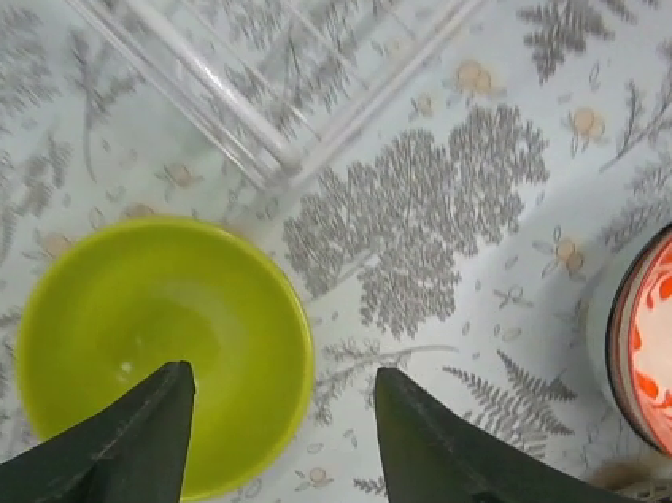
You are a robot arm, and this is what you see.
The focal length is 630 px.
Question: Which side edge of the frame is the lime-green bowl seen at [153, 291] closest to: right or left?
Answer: left

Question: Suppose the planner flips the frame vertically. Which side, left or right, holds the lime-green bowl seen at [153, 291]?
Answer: left

